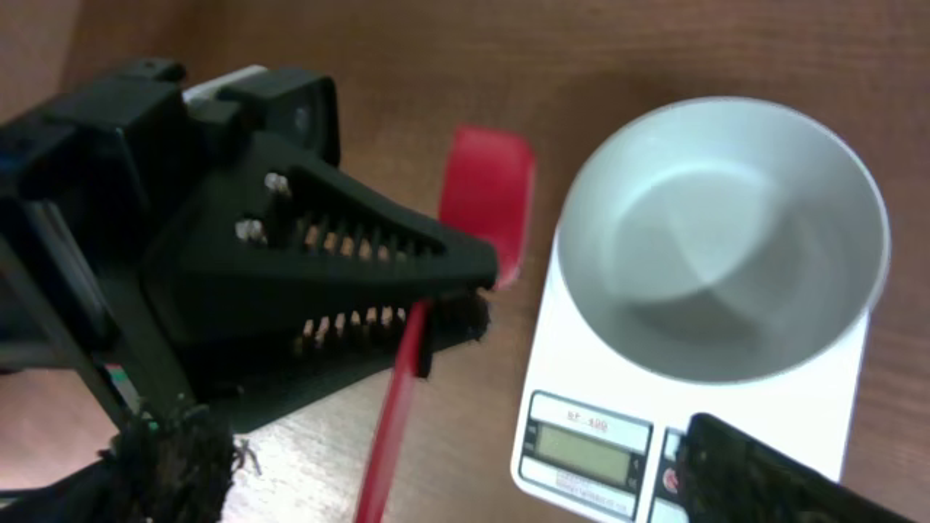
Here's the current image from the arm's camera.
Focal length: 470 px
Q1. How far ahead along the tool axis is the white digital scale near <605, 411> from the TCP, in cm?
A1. about 13 cm

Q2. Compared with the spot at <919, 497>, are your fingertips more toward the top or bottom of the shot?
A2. top

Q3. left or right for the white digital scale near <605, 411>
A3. right

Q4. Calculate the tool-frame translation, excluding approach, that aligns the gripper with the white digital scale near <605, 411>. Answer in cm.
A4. 8 cm to the right, then 11 cm down

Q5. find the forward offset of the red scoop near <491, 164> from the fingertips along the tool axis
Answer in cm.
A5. about 7 cm

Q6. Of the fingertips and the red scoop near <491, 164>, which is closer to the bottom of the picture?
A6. the fingertips

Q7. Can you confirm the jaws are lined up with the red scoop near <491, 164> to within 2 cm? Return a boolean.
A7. false

